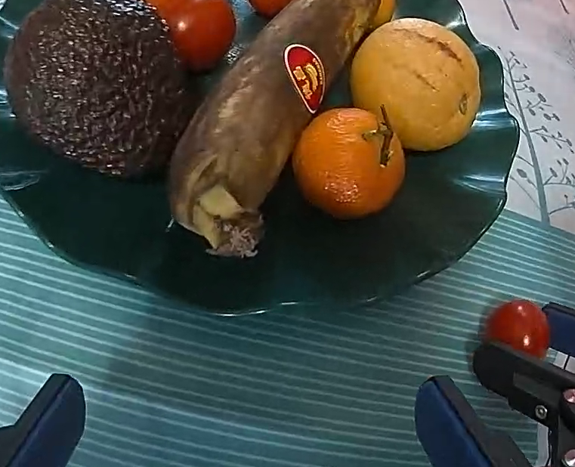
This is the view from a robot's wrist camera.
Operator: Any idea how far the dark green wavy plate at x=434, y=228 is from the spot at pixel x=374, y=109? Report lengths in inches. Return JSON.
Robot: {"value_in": 2.0}
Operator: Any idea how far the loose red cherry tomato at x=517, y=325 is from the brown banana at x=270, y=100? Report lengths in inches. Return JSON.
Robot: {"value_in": 4.6}
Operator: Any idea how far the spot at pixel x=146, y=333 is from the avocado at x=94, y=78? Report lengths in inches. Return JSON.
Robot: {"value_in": 3.3}
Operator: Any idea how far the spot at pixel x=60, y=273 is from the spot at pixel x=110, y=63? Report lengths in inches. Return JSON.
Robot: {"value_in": 2.9}
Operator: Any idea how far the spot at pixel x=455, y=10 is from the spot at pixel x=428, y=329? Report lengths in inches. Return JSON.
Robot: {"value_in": 6.7}
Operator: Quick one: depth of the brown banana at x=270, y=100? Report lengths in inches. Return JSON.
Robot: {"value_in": 5.7}
